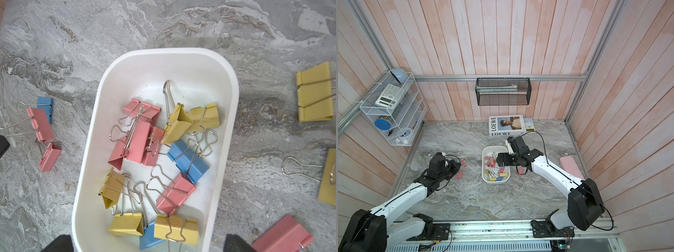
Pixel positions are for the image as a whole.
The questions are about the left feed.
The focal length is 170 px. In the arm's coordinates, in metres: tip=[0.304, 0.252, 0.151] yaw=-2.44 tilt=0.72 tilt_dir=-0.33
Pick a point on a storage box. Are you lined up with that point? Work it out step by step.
Storage box: at (199, 78)
Going straight down, the gripper lands at: (193, 204)
Offset right in the picture ≈ 0.016 m
Offset up in the picture ≈ 0.146 m
Picture right, in the arm's axes = (cos(yaw), sin(yaw)) = (cos(-2.44), sin(-2.44)) = (-0.764, -0.645)
Picture up, in the arm's axes = (-sin(yaw), cos(yaw)) = (0.645, -0.764)
Move = offset right × picture right + offset up × picture up = 0.016 × (-0.764, -0.645) + 0.146 × (0.645, -0.764) = (0.082, -0.122) m
New position = tip + move = (0.304, 0.252) + (0.082, -0.122) = (0.386, 0.130) m
Length of the move = √(0.082² + (-0.122)²) = 0.147 m
Lined up (within 0.02 m)? 0.147 ≥ 0.02, so no
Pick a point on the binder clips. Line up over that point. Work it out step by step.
Binder clips: at (134, 145)
Going straight down, the gripper lands at: (193, 204)
Offset right in the picture ≈ -0.066 m
Offset up in the picture ≈ 0.070 m
Picture right, in the arm's axes = (cos(yaw), sin(yaw)) = (cos(-2.44), sin(-2.44)) = (-0.764, -0.645)
Picture up, in the arm's axes = (-sin(yaw), cos(yaw)) = (0.645, -0.764)
Move = offset right × picture right + offset up × picture up = -0.066 × (-0.764, -0.645) + 0.070 × (0.645, -0.764) = (0.096, -0.011) m
New position = tip + move = (0.304, 0.252) + (0.096, -0.011) = (0.400, 0.241) m
Length of the move = √(0.096² + (-0.011)²) = 0.097 m
Lined up already (within 0.02 m)? 0.097 ≥ 0.02, so no
